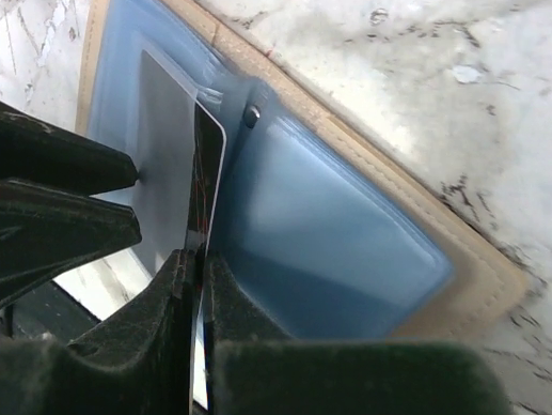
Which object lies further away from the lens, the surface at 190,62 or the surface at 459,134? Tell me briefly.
I'd go with the surface at 190,62.
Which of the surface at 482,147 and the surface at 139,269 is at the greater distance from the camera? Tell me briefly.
Probably the surface at 139,269.
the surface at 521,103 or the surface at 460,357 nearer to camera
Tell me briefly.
Looks like the surface at 460,357.
